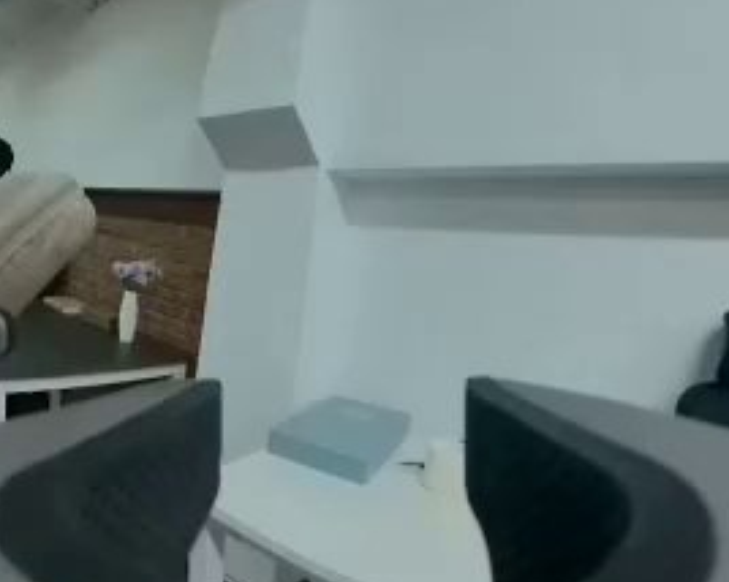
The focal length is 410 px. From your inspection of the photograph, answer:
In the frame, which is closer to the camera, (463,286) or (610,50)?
(610,50)

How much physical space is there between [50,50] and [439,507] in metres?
4.046

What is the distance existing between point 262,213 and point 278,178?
0.124m

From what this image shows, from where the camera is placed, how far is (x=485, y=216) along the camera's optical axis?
1.134 metres

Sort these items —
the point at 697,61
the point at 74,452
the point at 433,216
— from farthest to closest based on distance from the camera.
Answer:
the point at 433,216, the point at 697,61, the point at 74,452

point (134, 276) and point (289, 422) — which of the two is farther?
point (134, 276)

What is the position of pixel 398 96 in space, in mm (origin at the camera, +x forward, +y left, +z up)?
(1078, -106, 547)

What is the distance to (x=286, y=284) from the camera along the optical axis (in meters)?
1.192

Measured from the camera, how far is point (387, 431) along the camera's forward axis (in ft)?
3.336

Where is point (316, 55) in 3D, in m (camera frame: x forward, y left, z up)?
(1.073, 0.136, 0.692)

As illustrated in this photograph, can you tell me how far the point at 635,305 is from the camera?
3.199ft

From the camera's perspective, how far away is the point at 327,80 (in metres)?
1.134

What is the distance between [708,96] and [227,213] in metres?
1.414

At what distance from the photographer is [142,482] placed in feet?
0.272

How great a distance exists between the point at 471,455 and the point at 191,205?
1.805 m

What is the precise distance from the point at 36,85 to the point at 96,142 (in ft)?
5.311

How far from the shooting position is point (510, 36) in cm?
93.8

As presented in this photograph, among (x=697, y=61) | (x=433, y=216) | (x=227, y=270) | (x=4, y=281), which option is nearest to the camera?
(x=4, y=281)

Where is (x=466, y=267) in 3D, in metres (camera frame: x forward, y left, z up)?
(1.160, -0.287, 0.059)

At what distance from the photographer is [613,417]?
82mm

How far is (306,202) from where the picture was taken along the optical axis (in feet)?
3.840

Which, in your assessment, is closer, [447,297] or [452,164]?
[452,164]

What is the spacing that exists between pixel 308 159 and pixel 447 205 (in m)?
0.433
